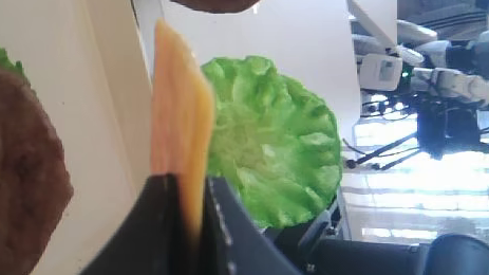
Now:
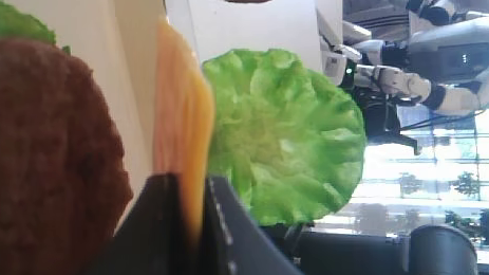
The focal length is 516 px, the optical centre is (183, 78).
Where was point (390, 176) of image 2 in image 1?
[476, 187]
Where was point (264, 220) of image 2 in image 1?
[253, 221]
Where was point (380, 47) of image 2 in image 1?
[445, 48]
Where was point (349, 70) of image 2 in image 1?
[405, 74]
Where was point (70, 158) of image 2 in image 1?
[4, 158]
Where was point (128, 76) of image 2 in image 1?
[107, 84]
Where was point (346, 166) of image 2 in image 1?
[325, 170]
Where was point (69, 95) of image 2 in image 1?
[0, 105]
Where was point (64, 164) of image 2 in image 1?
out of view
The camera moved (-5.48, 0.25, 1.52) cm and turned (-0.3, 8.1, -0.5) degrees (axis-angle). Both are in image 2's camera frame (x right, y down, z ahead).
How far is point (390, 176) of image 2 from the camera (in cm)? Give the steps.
Match in image 1: (476, 187)
Lens distortion: small
With the camera's turn undone = (476, 187) rotated by (0.3, -8.1, 0.5) degrees = (385, 179)
Parallax in x = 385 - 390 = -5 px, too small to triangulate
Depth: about 398.9 cm
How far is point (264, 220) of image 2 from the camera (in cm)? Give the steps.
Match in image 1: (253, 221)
Lens distortion: small
With the camera's turn undone = (253, 221) rotated by (0.3, -8.1, 0.5) degrees = (178, 217)
Parallax in x = 178 - 264 = -86 px
Pixels from centre = 178 - 183 = -5 px
Depth = (focal length * move right - pixels from centre * move ahead) / parallax = (516 * (-5.48) - (-5) * 1.52) / (-86) = (-2827.68 - (-7.6)) / (-86) = -2820.08 / (-86) = 32.8 cm
